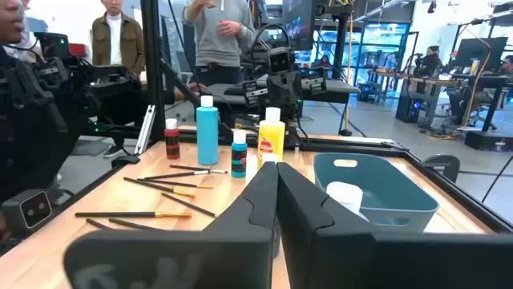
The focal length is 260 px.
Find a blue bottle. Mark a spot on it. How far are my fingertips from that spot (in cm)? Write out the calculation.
Where the fingertips would meet: pixel (279, 190), depth ≈ 10.9 cm
Blue bottle: pixel (207, 112), depth ≈ 58.9 cm
Ahead = object depth − fingertip depth = 58.9 − 10.9 = 48.0 cm
Right of the fingertips ≈ -11.8 cm
Down from the fingertips ≈ -9.3 cm
Total distance = √(ahead² + right² + down²) = √(48.0² + (-11.8)² + (-9.3)²) = 50.3 cm
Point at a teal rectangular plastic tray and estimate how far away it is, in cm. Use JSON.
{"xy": [409, 217], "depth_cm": 34.4}
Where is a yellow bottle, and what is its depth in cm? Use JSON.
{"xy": [271, 132], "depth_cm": 48.7}
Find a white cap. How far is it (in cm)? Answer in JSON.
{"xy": [271, 112], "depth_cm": 49.8}
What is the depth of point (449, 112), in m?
4.307
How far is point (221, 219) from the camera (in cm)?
6.3
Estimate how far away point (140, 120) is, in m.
0.848
